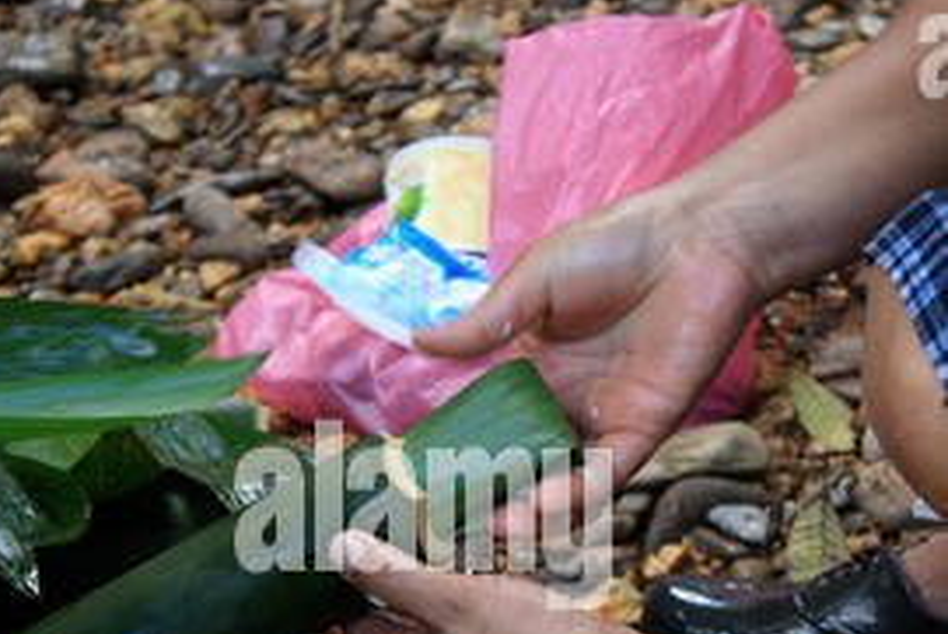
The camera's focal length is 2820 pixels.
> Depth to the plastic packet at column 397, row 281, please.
roughly 1.51 m
